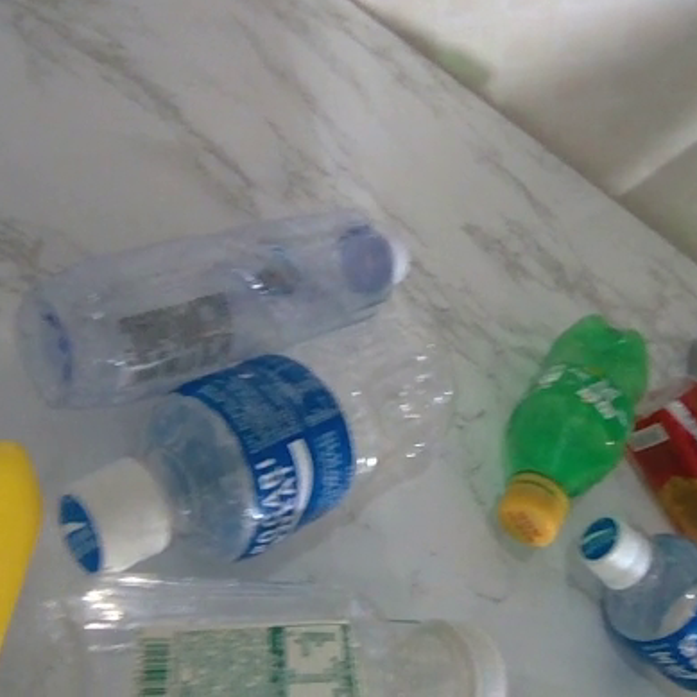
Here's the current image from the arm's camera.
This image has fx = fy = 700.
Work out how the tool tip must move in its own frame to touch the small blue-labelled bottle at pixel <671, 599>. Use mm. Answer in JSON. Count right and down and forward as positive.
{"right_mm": 139, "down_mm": 239, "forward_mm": 150}

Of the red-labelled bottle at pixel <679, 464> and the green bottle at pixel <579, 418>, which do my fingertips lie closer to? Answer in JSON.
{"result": "green bottle"}

